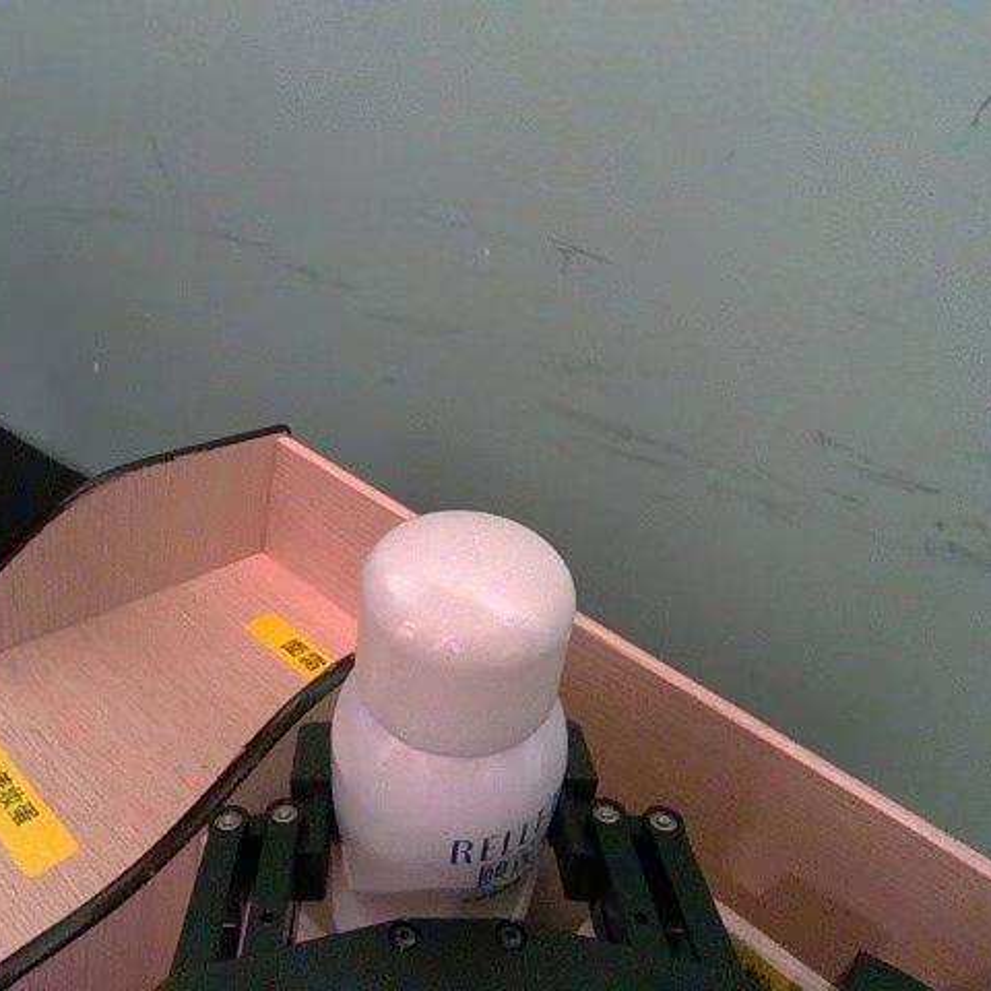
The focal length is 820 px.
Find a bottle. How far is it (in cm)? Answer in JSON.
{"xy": [451, 723], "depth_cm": 12.4}
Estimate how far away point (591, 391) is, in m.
0.314
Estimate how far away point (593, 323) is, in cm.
30.5
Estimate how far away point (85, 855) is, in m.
0.206
